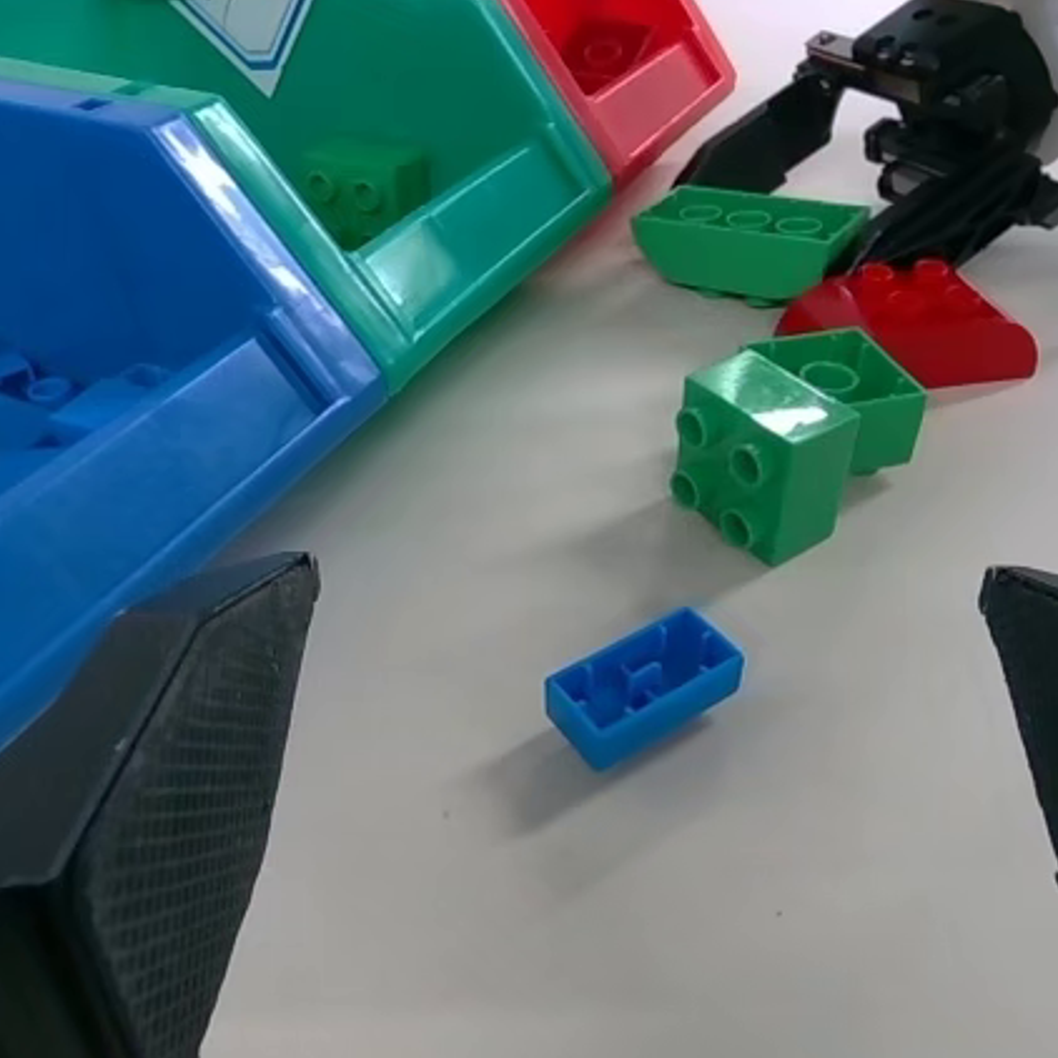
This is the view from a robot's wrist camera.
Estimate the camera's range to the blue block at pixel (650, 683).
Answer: 168 millimeters.
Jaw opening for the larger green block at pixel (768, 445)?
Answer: 35 millimeters.
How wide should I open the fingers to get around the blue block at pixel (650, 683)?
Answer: 18 millimeters.
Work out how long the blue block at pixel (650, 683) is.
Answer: 33 millimeters.
